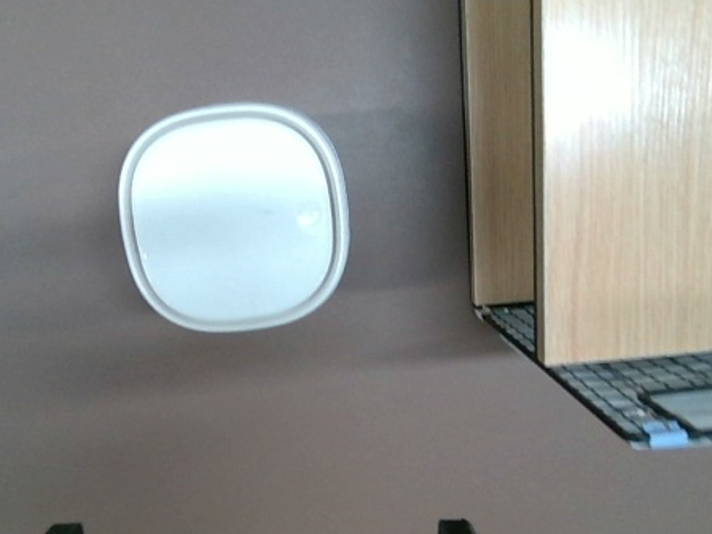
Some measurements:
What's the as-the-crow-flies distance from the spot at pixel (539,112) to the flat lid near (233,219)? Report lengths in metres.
It's about 0.177 m.
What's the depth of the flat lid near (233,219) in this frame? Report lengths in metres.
0.355 m or so.
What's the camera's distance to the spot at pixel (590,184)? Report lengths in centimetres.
The depth is 34.1 cm.
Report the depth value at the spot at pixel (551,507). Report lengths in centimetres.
The camera is 55.9 cm from the spot at pixel (551,507).
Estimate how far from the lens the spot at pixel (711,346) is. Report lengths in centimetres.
About 36.2 cm from the camera.
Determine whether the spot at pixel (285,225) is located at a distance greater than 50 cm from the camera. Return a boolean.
false
